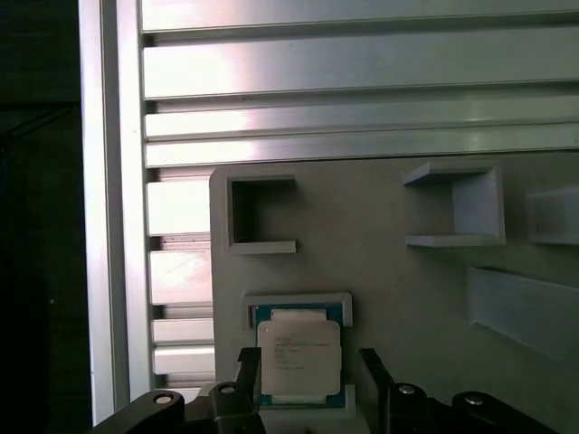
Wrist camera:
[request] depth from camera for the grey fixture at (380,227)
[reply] Approx. 19.9 centimetres.
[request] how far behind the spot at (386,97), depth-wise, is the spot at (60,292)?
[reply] Approx. 83.8 centimetres.
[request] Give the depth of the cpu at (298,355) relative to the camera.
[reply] Approx. 18.2 centimetres.
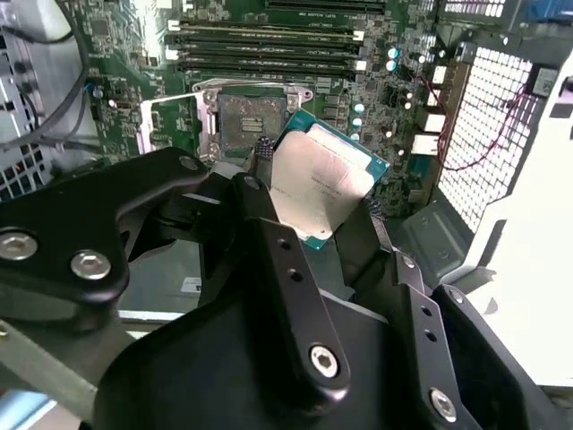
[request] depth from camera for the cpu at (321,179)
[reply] Approx. 14.4 centimetres.
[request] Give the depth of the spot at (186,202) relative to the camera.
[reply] Approx. 10.0 centimetres.
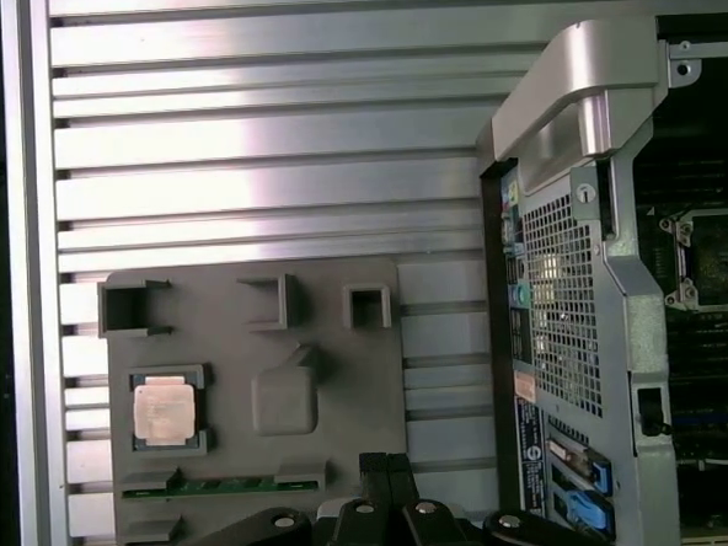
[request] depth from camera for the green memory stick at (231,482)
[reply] Approx. 34.6 centimetres.
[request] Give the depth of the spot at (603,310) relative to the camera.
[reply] Approx. 22.2 centimetres.
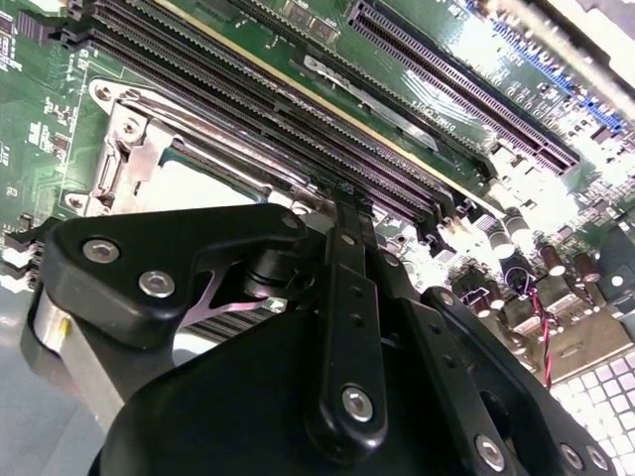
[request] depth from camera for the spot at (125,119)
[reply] Approx. 13.4 centimetres.
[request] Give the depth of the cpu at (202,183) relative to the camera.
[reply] Approx. 14.7 centimetres.
